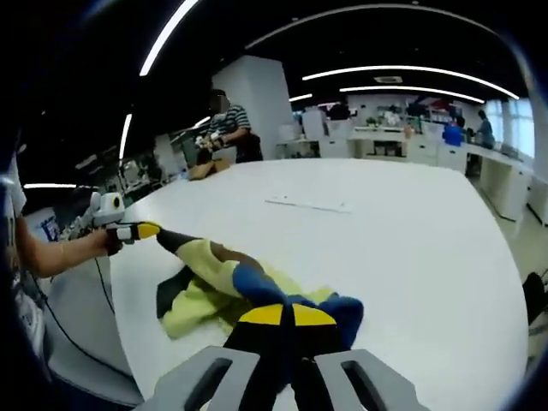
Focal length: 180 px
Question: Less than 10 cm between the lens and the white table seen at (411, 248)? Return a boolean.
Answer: False

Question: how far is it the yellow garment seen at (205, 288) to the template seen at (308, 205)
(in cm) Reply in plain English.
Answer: 35.2 cm

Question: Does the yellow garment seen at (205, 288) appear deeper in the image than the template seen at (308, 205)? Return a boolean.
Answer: False

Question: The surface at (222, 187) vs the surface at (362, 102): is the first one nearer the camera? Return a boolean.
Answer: True

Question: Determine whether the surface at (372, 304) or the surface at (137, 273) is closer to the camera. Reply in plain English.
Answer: Pretty sure it's the surface at (372, 304).

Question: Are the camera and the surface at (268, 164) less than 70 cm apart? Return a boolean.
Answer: False

